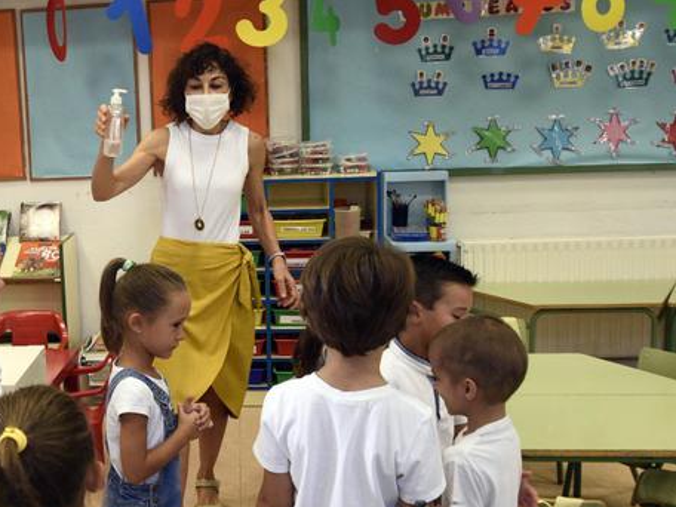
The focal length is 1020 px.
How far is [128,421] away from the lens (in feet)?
7.30

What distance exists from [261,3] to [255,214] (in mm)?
1566

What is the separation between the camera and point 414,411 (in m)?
1.88

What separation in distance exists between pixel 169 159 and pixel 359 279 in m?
1.90

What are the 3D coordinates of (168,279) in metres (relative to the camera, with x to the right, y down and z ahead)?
(-0.39, 0.06, 2.32)

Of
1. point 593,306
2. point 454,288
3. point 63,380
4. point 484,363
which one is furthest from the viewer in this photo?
point 593,306

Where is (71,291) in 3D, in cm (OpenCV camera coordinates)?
(-145, 21, 540)

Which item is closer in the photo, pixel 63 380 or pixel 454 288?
pixel 454 288

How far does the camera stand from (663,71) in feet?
18.5

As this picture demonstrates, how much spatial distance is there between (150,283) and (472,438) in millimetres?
777

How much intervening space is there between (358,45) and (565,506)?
346 centimetres

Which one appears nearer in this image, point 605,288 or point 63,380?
point 63,380

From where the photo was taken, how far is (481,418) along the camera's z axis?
6.82 ft

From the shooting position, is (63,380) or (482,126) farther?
(482,126)

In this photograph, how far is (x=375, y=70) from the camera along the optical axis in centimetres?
551

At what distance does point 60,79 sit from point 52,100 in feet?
0.39

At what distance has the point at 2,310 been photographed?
5207mm

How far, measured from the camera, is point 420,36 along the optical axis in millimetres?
5510

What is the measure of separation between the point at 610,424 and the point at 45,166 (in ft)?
11.1

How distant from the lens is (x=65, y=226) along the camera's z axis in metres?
5.46

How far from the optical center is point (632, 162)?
569cm

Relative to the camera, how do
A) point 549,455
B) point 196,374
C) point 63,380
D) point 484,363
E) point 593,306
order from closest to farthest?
point 484,363, point 549,455, point 196,374, point 63,380, point 593,306

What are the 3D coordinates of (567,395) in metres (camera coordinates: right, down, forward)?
(0.72, 0.46, 3.51)
